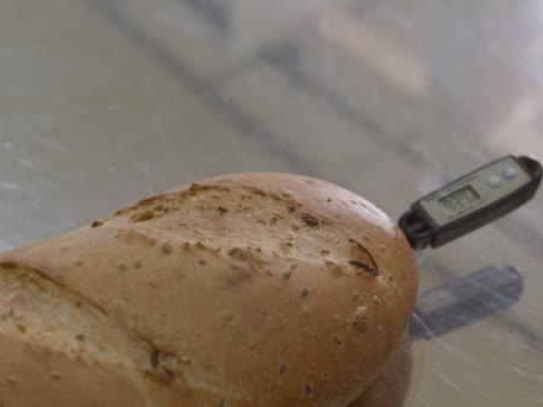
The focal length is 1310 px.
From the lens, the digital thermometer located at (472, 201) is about 64.9 centimeters away.
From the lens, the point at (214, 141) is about 75.9 centimeters away.
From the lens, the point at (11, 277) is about 54.4 centimeters away.
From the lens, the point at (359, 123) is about 78.0 centimeters away.
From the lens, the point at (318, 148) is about 76.1 centimeters away.
